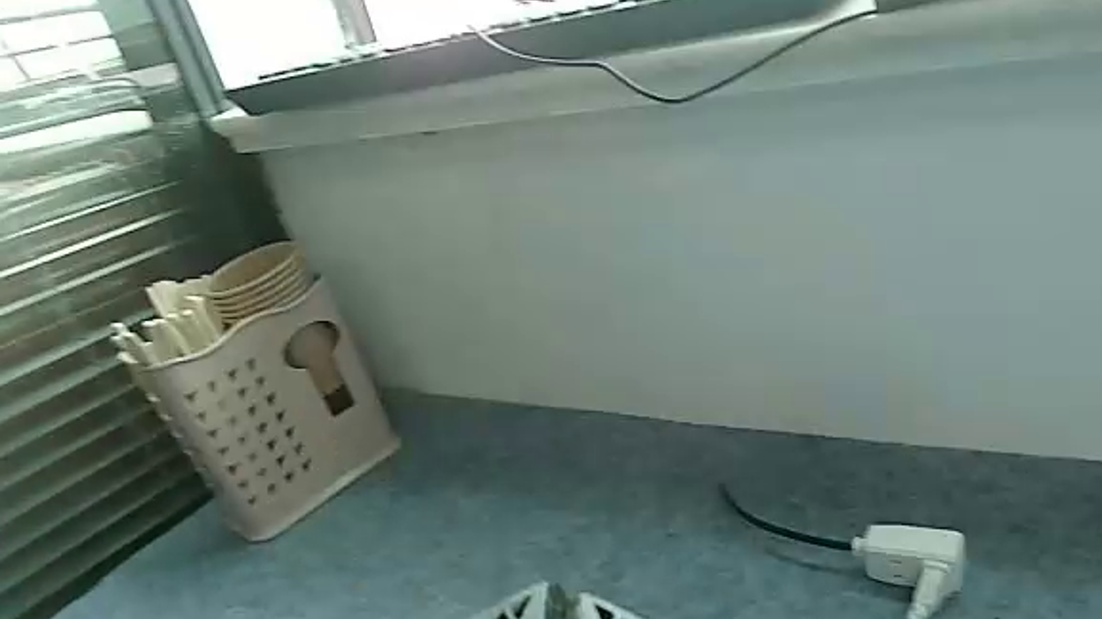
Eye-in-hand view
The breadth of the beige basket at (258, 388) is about 14.7 centimeters.
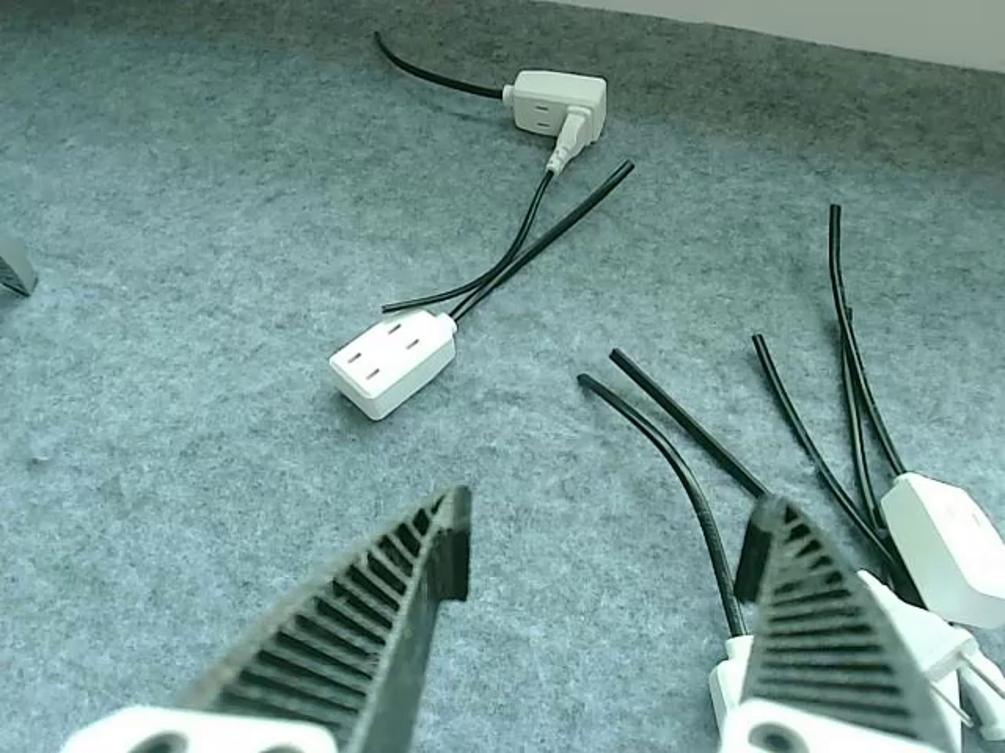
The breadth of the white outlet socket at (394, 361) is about 3.4 centimeters.
